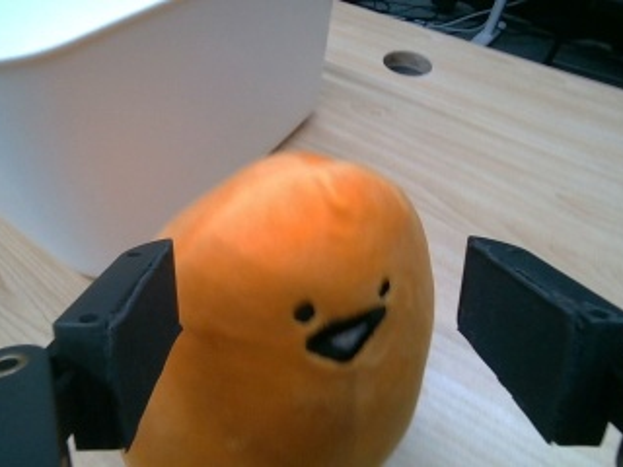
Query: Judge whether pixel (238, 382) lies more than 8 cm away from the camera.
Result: Yes
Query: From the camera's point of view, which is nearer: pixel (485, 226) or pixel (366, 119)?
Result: Pixel (485, 226)
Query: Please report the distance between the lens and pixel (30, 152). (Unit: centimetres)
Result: Approximately 15.6 cm
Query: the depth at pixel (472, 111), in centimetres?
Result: Approximately 38.8 cm
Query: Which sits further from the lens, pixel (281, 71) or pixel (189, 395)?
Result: Pixel (281, 71)
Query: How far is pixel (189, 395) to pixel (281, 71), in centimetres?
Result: Approximately 21.3 cm
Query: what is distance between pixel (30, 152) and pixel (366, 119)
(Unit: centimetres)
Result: Approximately 27.1 cm
